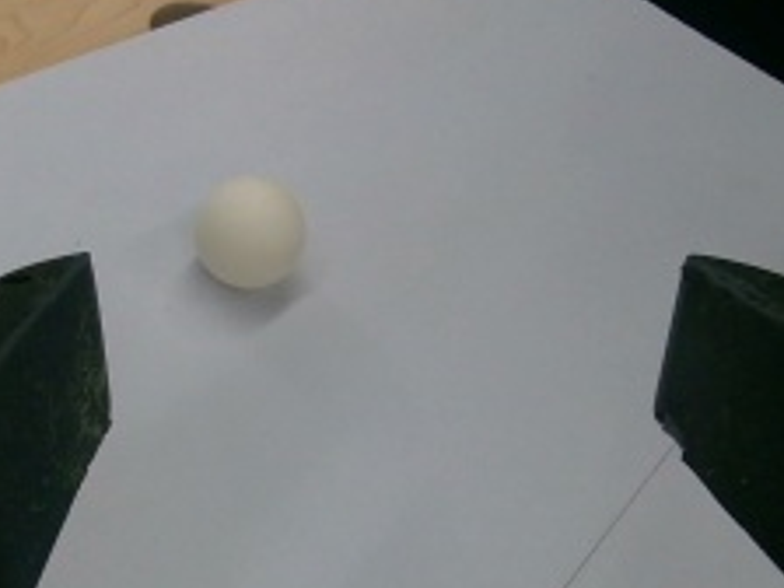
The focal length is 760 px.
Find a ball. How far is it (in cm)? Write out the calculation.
Pixel: (250, 229)
Edges: (250, 176), (250, 292)
Apparent span = 292 - 176 = 116 px
Physical span ≈ 4.0 cm
Distance from the camera = focal length × physical span / apparent span = 760 × 4.0 / 116 = 26.2 cm
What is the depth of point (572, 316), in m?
0.309
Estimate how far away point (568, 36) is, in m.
0.442
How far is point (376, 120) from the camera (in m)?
0.359
